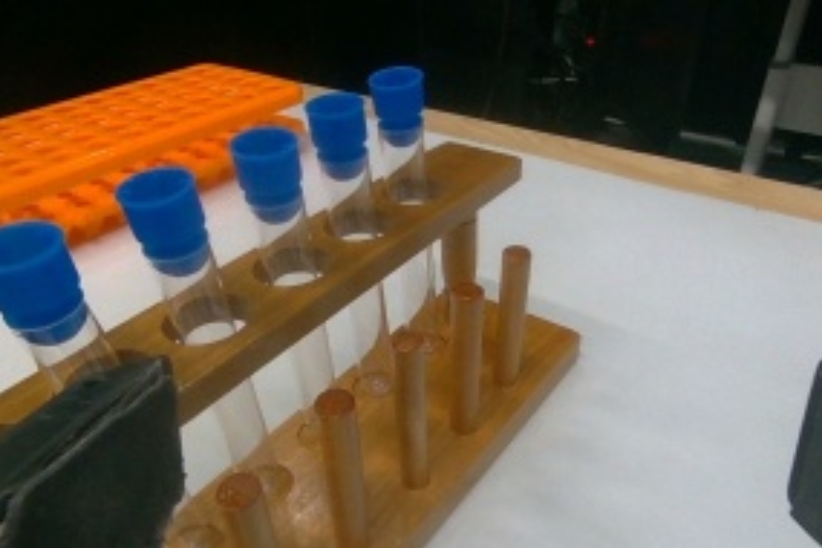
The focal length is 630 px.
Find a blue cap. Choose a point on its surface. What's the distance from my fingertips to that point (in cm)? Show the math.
Where the fingertips would meet: pixel (469, 382), depth ≈ 11.2 cm
Blue cap: pixel (18, 261), depth ≈ 11.4 cm
Ahead = object depth − fingertip depth = 11.4 − 11.2 = 0.2 cm
Right of the fingertips ≈ -8.2 cm
Down from the fingertips ≈ -2.2 cm
Total distance = √(ahead² + right² + down²) = √(0.2² + (-8.2)² + (-2.2)²) = 8.5 cm
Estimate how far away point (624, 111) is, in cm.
193.6
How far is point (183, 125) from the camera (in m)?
0.402
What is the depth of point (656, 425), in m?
0.241
